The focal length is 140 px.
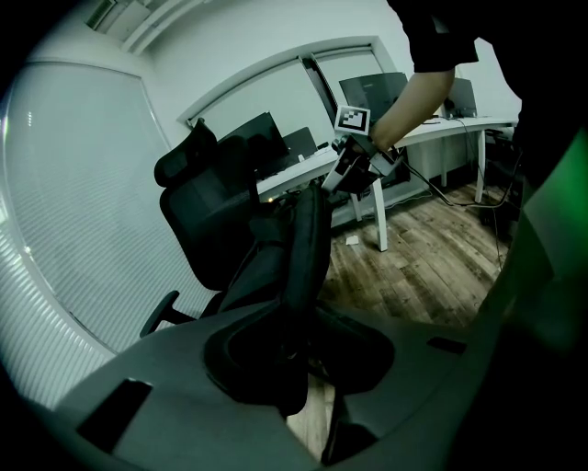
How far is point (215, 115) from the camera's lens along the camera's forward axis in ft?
3.828

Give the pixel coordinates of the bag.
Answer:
[299, 247]

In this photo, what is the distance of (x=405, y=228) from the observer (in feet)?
3.553

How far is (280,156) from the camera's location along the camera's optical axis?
1.086 meters

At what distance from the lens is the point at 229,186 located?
1.569 feet

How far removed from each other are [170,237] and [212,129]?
1.328 meters

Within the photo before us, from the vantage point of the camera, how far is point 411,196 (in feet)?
4.489

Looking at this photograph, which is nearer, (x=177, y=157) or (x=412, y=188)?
(x=177, y=157)

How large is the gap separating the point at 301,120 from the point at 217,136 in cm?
97.8

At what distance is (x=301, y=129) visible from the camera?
3.578ft

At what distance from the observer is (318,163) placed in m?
0.764

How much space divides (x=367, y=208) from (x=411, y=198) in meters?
0.577

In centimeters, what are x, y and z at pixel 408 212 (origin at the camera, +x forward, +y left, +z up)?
(120.9, -119.2, 20.1)

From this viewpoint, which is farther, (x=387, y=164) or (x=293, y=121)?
(x=293, y=121)

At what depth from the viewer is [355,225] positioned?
146.8 centimetres

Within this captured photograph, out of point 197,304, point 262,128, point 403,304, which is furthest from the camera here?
point 262,128

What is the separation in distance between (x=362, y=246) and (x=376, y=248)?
132mm

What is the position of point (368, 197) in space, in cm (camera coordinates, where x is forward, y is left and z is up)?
(163.6, -95.6, 45.0)
